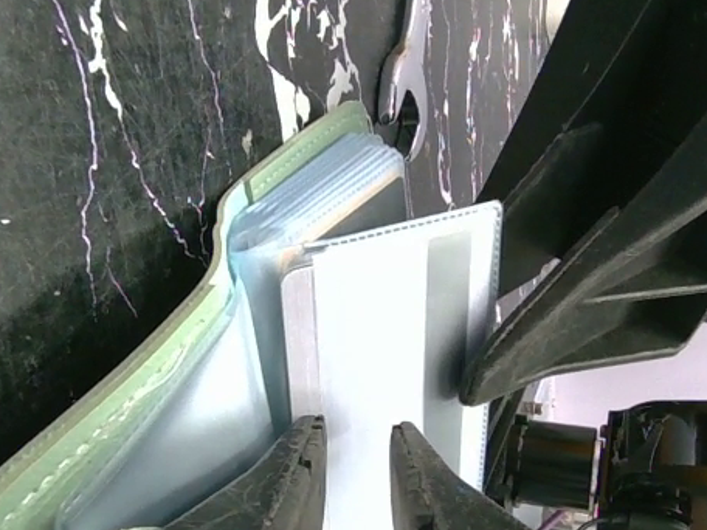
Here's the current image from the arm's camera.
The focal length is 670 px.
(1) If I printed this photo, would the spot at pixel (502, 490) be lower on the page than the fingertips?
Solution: Yes.
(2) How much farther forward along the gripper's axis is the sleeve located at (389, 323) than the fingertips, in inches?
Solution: 0.6
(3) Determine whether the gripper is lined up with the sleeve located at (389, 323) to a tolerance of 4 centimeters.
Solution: Yes.
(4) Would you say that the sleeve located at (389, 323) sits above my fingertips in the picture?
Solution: Yes.
